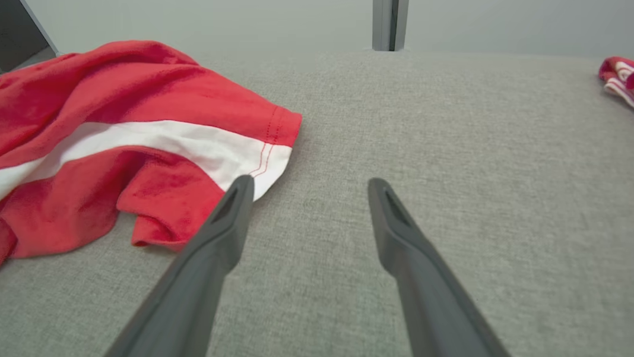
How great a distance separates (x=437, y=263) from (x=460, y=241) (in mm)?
75

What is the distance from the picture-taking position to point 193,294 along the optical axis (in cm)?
6.4

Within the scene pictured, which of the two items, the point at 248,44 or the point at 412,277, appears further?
the point at 248,44

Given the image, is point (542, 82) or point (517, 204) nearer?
point (517, 204)

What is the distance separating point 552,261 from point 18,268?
27.0 cm

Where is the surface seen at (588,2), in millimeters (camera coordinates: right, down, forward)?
(443, -287, 442)

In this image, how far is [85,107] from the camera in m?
0.156

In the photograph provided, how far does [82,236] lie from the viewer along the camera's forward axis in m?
0.154

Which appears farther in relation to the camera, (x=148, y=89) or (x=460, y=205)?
(x=148, y=89)

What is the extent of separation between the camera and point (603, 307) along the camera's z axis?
112 mm

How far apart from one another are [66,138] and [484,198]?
230mm

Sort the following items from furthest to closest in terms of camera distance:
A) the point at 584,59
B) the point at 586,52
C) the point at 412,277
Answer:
the point at 586,52, the point at 584,59, the point at 412,277

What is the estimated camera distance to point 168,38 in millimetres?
732

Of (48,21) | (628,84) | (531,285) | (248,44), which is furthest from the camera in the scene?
(48,21)

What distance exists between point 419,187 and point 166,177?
5.45 inches

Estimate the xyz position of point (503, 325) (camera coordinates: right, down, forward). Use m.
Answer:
(0.072, 0.057, 0.111)

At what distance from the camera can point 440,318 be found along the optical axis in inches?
2.44

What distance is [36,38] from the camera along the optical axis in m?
1.688

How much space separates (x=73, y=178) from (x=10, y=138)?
0.062 meters

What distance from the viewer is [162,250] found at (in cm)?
14.9

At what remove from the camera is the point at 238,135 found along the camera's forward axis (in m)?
0.168

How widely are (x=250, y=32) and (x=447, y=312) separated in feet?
2.367

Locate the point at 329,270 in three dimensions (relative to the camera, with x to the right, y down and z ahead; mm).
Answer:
(6, 42, 133)
